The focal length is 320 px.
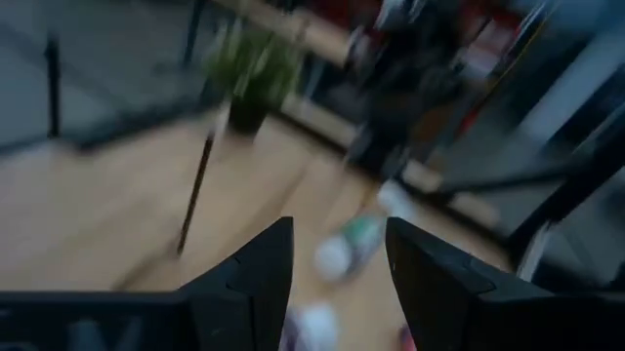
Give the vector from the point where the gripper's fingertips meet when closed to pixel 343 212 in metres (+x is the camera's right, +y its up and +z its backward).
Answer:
(0.042, -0.042, -0.470)

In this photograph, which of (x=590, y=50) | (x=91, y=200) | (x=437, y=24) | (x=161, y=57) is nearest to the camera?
(x=91, y=200)

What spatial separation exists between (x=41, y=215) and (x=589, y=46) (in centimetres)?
591.6

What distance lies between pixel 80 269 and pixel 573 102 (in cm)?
600.2

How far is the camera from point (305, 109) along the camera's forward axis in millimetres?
840

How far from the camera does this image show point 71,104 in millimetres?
1781

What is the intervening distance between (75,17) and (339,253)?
329.9cm

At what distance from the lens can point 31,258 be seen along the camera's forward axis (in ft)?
0.89

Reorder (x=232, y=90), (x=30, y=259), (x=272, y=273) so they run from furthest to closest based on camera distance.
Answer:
(x=232, y=90) → (x=30, y=259) → (x=272, y=273)

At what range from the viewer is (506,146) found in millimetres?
4852

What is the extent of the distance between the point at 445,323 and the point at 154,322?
2.37 inches

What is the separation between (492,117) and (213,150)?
18.389 feet

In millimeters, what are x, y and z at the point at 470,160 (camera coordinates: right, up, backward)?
(1868, 217, -3778)

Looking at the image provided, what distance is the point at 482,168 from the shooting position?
3.75 m

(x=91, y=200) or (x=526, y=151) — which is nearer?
(x=91, y=200)

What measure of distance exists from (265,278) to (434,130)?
8.168 ft

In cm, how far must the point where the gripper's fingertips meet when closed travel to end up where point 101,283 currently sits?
27.1

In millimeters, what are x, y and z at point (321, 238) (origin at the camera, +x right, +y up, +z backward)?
(11, -95, -502)

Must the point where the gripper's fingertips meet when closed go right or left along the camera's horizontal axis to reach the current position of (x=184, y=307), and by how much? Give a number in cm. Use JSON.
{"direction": "left", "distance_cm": 2.4}

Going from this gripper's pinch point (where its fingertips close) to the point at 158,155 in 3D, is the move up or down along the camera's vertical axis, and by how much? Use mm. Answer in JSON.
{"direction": "up", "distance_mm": 56}

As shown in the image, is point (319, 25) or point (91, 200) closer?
point (91, 200)

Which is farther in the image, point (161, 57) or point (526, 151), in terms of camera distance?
point (526, 151)

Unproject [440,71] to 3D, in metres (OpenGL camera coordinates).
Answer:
(0.195, 0.165, -0.485)

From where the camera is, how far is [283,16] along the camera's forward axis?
207.5cm

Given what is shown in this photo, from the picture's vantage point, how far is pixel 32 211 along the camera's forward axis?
30.1 centimetres

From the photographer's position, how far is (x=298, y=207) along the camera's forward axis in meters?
0.54

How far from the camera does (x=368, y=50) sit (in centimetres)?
51.9
